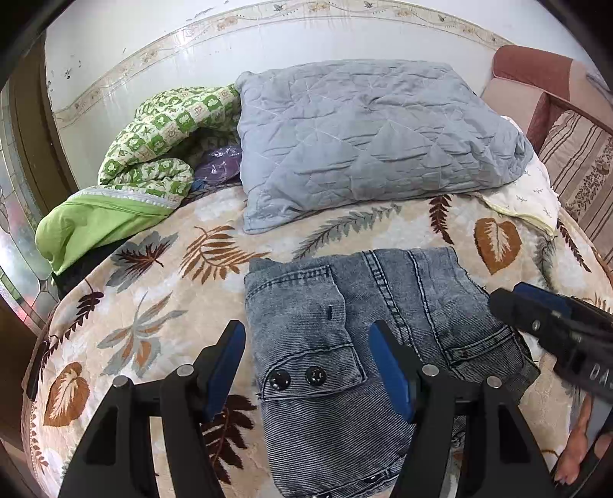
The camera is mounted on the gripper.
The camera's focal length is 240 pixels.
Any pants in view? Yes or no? yes
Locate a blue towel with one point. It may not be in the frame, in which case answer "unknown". unknown
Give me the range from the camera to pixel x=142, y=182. 392 millimetres
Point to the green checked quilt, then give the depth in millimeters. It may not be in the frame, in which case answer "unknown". x=161, y=142, 386 millimetres
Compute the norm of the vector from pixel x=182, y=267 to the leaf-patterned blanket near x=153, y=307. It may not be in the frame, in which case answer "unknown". 83 millimetres
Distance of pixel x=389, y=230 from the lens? 353 millimetres
